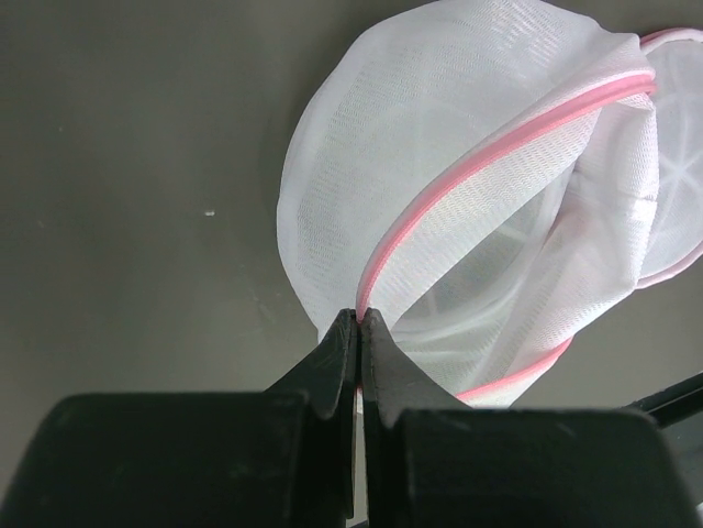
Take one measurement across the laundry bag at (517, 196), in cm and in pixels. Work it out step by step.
True span: about 17.6 cm
Endpoints: (278, 224), (658, 181)
Span in the image = sqrt((658 - 278)^2 + (224 - 181)^2) = 382 px
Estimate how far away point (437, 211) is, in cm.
15.5
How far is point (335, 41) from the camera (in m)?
0.194
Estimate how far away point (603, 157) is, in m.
0.197
